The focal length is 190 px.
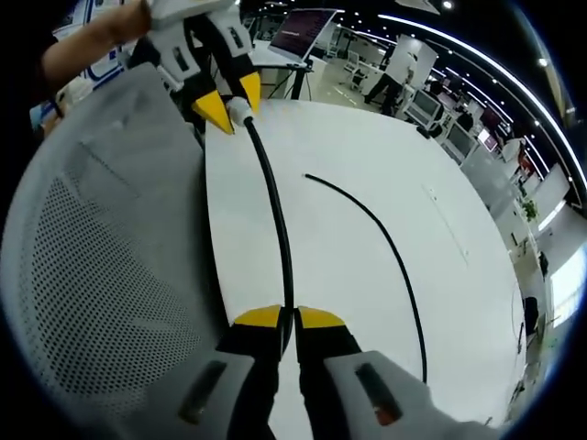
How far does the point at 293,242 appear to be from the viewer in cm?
29.1

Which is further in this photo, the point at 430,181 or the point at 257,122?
the point at 430,181

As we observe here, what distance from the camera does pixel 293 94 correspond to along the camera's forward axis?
2.322 feet

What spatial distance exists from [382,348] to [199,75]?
0.388 metres

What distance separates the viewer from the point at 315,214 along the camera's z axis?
0.330 m

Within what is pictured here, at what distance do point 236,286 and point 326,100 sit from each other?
10.764 feet

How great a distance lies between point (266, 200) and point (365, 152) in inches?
13.35

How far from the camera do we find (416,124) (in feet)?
7.010

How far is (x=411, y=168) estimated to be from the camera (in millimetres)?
526

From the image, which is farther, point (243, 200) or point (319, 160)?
point (319, 160)

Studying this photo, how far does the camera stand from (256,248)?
0.273m

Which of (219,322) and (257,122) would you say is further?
(257,122)

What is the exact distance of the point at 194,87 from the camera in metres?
0.113

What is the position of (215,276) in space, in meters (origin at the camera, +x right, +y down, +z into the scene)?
(-0.113, 0.078, 0.255)

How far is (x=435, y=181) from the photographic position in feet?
1.748

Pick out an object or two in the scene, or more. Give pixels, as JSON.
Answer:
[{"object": "cable", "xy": [281, 229]}]

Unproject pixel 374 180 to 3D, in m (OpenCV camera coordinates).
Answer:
(0.195, -0.101, 0.429)

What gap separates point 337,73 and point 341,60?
2.060 ft
